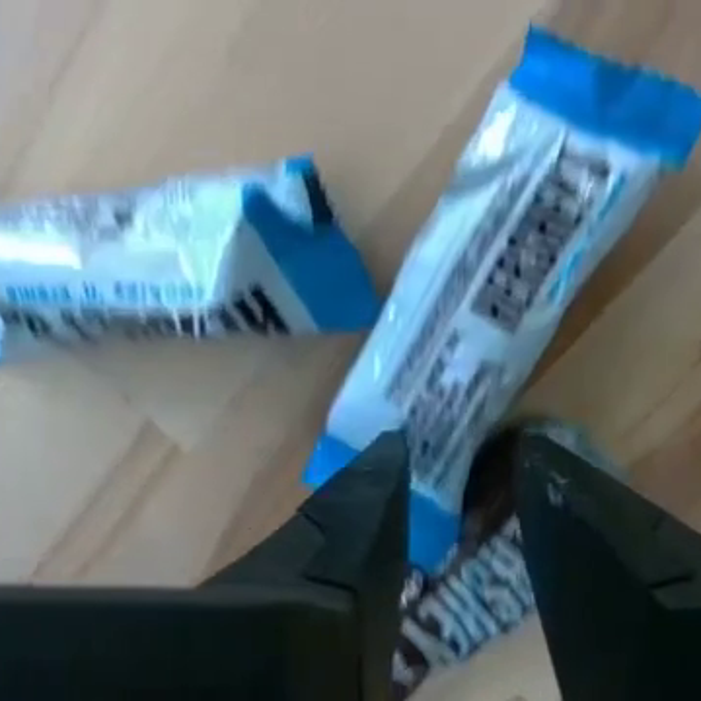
(1) in the cam frame, jaws up or down toward the silvery blue-white candy bar located at (209,254)
Solution: Up
(2) From the wrist camera, does the silvery blue-white candy bar located at (209,254) show up left or right of the gripper?
Solution: Left
(3) How far ahead of your fingertips is the silvery blue-white candy bar located at (209,254), counting only the way the gripper faces?
Solution: 0.012 m
